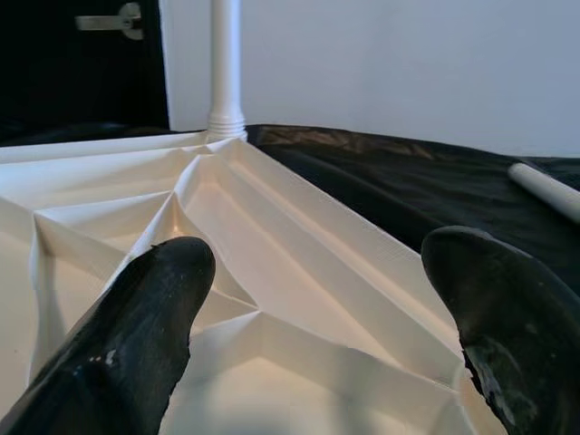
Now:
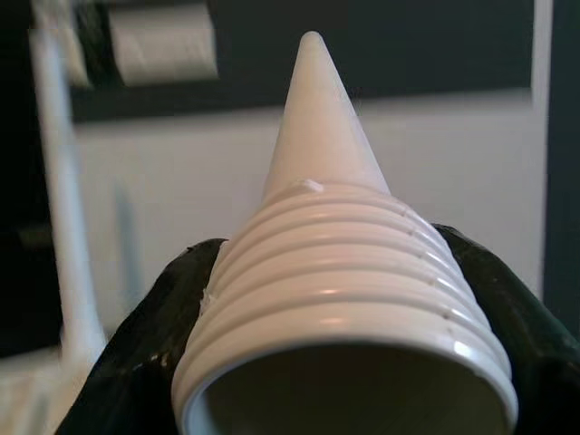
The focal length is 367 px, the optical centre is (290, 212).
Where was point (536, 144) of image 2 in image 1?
out of view
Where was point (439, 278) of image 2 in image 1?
out of view
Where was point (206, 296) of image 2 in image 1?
out of view
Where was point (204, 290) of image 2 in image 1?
on the gripper
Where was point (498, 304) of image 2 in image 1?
on the gripper
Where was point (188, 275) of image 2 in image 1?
on the gripper
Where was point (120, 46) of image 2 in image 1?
out of view
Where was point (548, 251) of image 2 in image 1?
out of view
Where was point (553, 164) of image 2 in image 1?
out of view
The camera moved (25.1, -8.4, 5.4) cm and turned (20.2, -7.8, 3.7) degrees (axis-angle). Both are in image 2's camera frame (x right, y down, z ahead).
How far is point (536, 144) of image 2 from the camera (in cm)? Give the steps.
Same point in image 1: out of view, so can't triangulate
Depth by eye ≈ 54.4 cm
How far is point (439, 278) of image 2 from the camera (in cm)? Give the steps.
Same point in image 1: out of view, so can't triangulate
Depth by eye ≈ 5.8 cm
